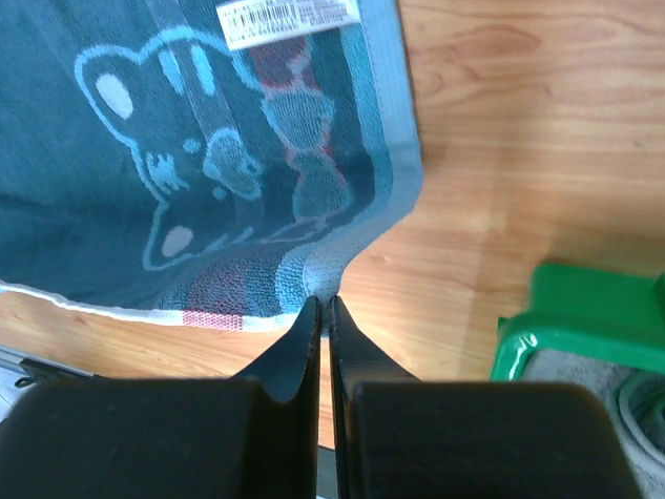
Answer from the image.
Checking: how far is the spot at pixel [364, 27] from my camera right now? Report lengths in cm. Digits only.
16.7
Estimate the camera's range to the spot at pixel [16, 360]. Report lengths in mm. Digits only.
602
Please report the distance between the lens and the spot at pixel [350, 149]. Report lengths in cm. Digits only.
20.1
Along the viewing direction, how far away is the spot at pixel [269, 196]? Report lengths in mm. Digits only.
231
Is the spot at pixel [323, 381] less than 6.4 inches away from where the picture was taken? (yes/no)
yes
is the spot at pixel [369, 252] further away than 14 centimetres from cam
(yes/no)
yes
